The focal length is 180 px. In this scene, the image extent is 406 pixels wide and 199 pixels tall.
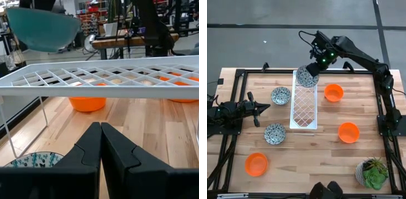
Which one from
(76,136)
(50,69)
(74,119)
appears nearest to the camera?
(50,69)

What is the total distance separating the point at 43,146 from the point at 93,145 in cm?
30.9

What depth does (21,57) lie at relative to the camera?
328.0cm

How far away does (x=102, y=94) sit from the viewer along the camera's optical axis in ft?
0.711

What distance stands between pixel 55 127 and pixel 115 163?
354 mm

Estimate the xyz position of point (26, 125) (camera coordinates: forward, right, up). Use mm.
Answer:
(427, -179, -64)

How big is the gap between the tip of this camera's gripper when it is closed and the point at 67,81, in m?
0.162

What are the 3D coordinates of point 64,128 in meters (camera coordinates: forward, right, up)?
(0.402, -0.079, -0.066)

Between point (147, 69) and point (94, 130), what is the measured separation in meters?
0.211

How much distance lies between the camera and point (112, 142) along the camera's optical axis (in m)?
0.078

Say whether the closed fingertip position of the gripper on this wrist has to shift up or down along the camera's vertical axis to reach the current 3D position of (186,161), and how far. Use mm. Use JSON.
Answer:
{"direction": "down", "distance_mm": 78}

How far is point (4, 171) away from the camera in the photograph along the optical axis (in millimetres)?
32

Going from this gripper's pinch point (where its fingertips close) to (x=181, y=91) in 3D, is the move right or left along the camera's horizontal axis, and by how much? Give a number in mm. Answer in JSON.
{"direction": "right", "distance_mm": 80}

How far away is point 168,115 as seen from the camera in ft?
1.341

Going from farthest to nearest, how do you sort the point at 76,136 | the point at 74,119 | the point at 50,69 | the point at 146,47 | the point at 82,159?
the point at 146,47 → the point at 74,119 → the point at 76,136 → the point at 50,69 → the point at 82,159

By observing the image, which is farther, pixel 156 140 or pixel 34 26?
pixel 156 140

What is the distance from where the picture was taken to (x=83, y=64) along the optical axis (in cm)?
33.4

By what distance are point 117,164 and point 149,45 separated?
2.316 feet

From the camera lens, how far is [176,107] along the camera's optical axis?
43.6 centimetres

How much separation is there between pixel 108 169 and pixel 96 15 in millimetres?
3521

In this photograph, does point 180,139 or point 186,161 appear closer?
point 186,161

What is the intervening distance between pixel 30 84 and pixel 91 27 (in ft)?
10.791

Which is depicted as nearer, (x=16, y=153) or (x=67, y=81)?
(x=67, y=81)

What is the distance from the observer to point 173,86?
186mm

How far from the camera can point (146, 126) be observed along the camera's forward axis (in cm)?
38.1

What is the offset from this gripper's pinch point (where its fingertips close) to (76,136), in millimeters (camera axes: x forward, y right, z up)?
(262, -50, -58)

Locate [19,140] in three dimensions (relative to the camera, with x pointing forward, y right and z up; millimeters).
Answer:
(377, -174, -90)
